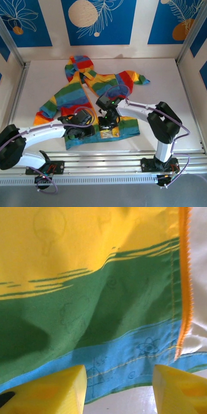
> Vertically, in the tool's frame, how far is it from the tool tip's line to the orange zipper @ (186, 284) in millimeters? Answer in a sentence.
Relative to where the jaws point in the wrist view, the orange zipper @ (186, 284) is 35mm up.
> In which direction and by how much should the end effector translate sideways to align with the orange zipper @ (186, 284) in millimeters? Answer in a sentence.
The TCP must translate sideways to align with the orange zipper @ (186, 284), by 49mm right.
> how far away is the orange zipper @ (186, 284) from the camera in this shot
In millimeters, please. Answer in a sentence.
From the lens, the orange zipper @ (186, 284) is about 123mm away.
